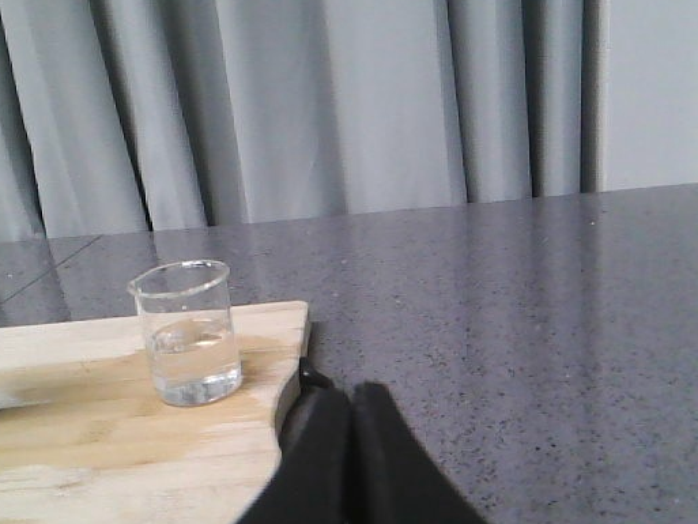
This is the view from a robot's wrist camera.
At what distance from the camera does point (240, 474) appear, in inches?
The depth is 10.7 in.
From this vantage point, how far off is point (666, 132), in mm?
Estimated at 705 mm.
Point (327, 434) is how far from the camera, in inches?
The depth is 3.8 in.
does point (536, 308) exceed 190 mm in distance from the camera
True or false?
true
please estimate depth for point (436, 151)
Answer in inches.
It's 28.5 in away.
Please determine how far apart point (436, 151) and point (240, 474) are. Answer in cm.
Best guess: 51.5 cm.
